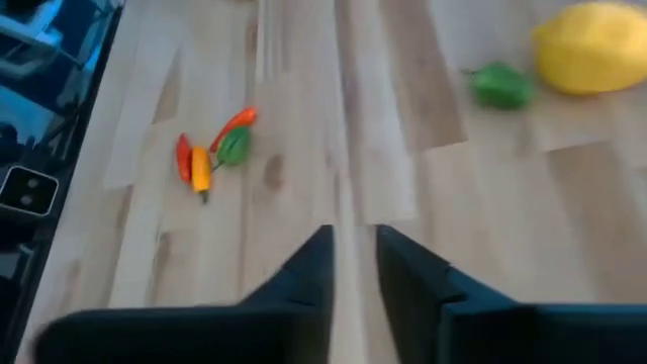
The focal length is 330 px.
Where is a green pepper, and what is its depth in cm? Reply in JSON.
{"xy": [501, 87], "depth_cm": 21.9}
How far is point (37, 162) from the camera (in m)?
0.336
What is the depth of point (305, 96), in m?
0.297
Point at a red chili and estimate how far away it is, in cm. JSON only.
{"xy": [183, 146], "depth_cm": 31.1}
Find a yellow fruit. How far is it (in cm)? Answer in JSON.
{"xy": [591, 40], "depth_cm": 18.6}
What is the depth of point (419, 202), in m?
0.226
